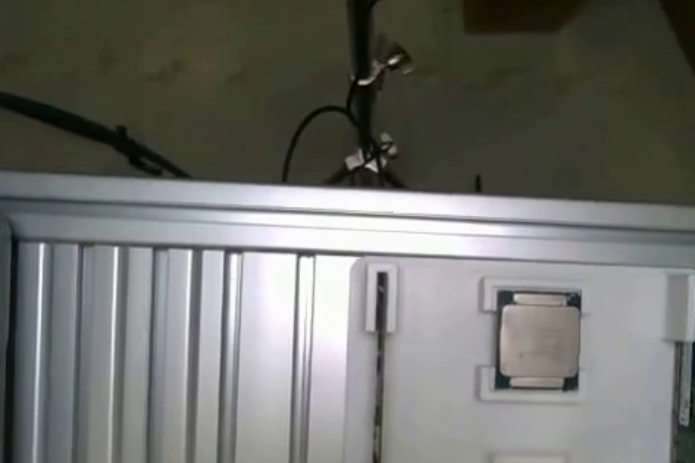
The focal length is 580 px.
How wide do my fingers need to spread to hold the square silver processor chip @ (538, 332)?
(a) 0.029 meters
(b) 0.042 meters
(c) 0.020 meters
b
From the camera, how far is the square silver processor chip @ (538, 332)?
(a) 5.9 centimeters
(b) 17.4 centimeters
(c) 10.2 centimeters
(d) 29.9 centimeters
d
